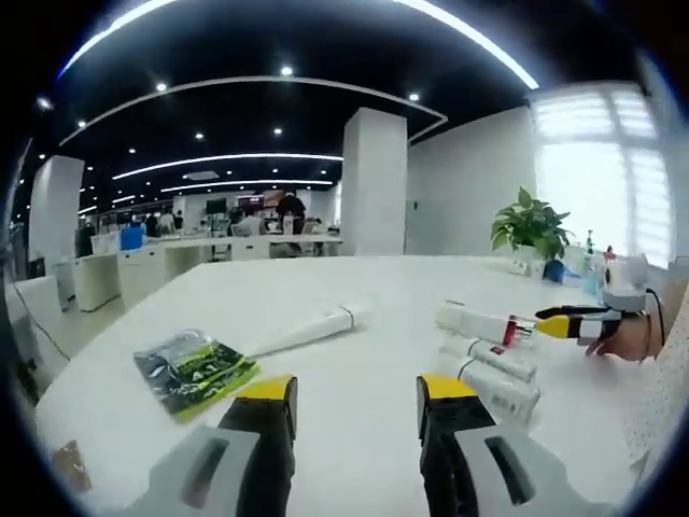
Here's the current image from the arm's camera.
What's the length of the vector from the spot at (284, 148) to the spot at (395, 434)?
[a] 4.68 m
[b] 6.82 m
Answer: [a]
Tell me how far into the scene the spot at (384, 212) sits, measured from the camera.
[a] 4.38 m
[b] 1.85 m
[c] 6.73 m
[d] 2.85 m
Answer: [d]
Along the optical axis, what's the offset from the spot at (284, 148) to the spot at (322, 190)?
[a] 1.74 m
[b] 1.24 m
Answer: [b]
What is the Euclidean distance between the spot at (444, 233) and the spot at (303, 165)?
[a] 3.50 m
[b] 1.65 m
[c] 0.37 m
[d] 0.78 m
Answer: [a]
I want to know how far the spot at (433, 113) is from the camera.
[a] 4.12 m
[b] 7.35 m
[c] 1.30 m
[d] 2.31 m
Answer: [d]
